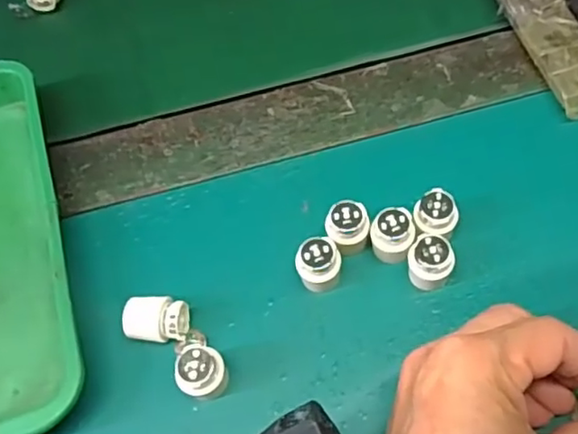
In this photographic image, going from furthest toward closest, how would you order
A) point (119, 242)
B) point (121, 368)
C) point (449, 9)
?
1. point (449, 9)
2. point (119, 242)
3. point (121, 368)

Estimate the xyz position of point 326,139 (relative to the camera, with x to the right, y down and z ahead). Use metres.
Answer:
(0.021, -0.044, 0.350)

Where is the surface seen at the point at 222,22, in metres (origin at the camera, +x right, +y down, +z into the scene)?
(-0.045, -0.132, 0.428)

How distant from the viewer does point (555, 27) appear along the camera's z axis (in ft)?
1.182

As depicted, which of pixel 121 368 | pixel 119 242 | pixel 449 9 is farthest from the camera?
pixel 449 9

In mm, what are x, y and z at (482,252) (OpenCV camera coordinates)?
(98, 18, 312)

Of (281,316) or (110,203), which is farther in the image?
(110,203)

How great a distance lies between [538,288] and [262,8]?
0.862ft

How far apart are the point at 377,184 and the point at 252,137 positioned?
7.7 centimetres

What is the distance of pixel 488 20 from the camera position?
0.387 m

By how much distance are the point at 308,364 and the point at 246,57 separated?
214mm

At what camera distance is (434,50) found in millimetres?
375

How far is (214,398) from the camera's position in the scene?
29.2 cm

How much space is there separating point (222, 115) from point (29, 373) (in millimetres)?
171

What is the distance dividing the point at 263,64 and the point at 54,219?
170 millimetres

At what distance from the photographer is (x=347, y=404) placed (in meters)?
0.284

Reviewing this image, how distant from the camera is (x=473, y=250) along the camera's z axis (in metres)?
0.313

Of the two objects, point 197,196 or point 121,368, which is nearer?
point 121,368

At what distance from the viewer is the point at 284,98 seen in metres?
0.368

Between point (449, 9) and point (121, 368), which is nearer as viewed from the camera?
point (121, 368)

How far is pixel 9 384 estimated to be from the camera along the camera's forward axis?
0.991 feet

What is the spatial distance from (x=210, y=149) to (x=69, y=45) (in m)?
0.143

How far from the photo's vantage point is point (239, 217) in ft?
1.103
